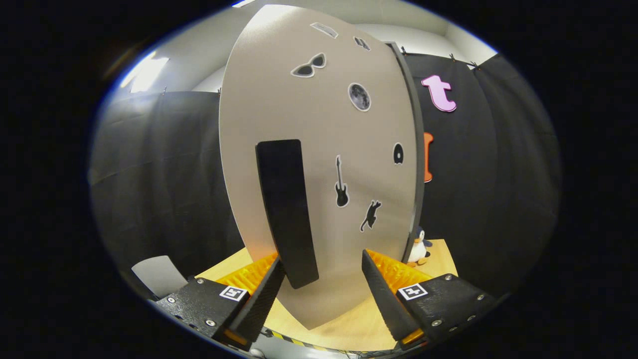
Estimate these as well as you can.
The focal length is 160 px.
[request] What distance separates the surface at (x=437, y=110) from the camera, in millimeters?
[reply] 570 mm or so.
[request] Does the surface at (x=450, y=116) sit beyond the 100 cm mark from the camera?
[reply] no
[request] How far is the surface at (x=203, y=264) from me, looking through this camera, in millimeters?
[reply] It's 835 mm away.
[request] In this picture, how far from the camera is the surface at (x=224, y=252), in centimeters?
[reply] It's about 97.4 cm away.
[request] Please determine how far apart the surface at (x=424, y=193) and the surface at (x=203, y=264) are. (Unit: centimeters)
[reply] Roughly 156.5 cm in a straight line.
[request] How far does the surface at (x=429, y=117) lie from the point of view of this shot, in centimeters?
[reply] Approximately 60.6 cm.
